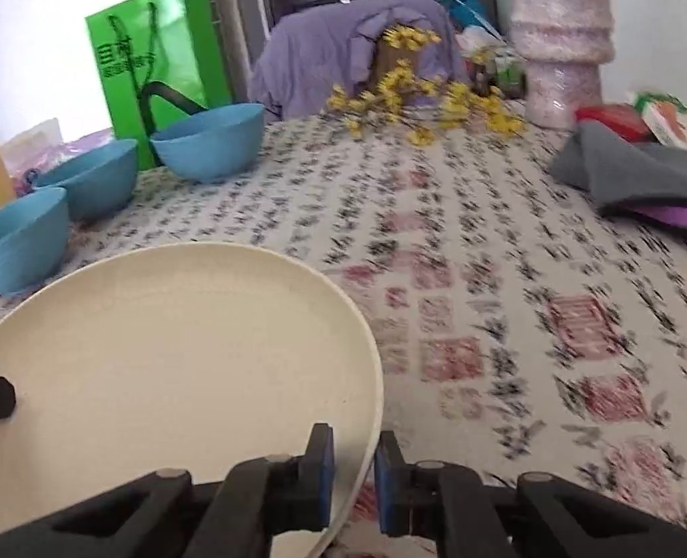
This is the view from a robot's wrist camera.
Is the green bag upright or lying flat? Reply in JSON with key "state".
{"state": "upright"}
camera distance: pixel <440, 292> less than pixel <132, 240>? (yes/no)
Yes
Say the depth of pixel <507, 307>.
29.9 centimeters
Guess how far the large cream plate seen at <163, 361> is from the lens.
20.6 centimeters
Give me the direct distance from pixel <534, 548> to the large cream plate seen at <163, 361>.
17.8 centimeters
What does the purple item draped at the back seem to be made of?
Fabric
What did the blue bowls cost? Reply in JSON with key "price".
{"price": "can't tell from the photo"}
